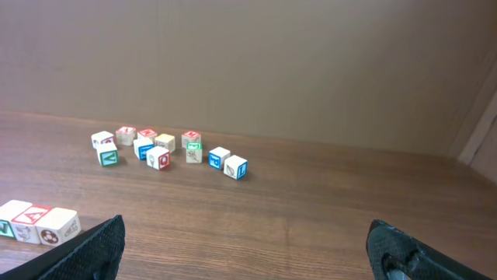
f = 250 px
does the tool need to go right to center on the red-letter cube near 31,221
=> no
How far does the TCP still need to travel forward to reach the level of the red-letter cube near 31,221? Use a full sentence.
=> In the pointing direction, the distance still to close between the jaws and the red-letter cube near 31,221 is 15.0cm.
